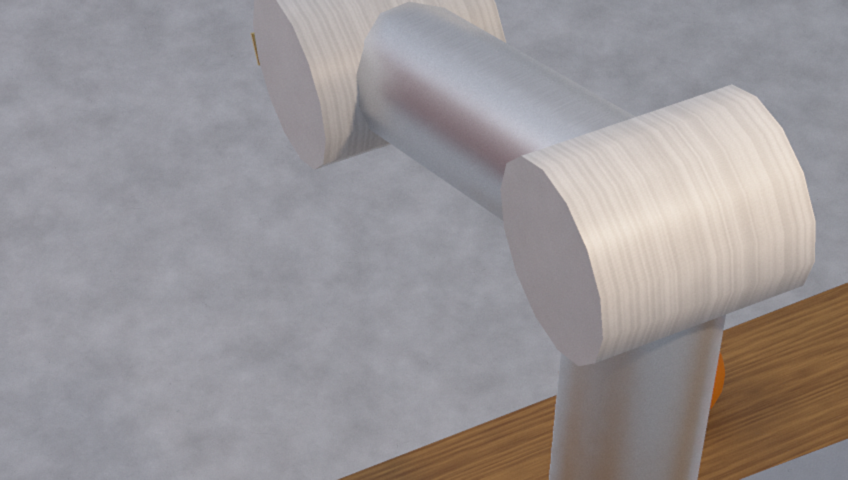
> How far back from the lens is the surface at [654, 321], in m? Number only.
1.09
> Distance of the surface at [471, 283] from the lens, in m? Number only.
2.80
> How far is the surface at [36, 277] beyond the surface at [571, 148] as seen from the camera, in m? Number only.
1.70
> So which is further, the surface at [547, 382] or the surface at [594, 398]?
surface at [547, 382]
> From the viewpoint of this shot, is the surface at [755, 138] under 0.7 m away?
No
